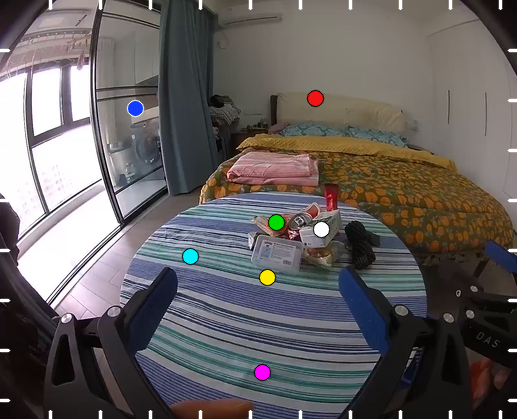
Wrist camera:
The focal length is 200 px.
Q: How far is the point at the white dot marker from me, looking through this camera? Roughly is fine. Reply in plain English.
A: The distance from the camera to the point at the white dot marker comes out to 33cm.
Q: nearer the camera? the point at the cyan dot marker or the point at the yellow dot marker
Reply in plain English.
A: In the depth comparison of the point at the cyan dot marker and the point at the yellow dot marker, the closer one is the point at the yellow dot marker.
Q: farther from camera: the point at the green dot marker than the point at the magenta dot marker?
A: Yes
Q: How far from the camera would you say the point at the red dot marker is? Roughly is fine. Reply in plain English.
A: The estimated depth of the point at the red dot marker from the camera is 201cm.
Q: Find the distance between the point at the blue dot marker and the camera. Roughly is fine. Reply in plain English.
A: From the viewpoint of this photo, the point at the blue dot marker is 209cm away.
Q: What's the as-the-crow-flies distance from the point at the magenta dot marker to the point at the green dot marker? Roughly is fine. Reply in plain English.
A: Measured in 3D, the distance from the point at the magenta dot marker to the point at the green dot marker is 30cm.
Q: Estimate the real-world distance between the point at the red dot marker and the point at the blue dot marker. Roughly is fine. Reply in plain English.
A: The straight-line distance between the point at the red dot marker and the point at the blue dot marker is 242cm.
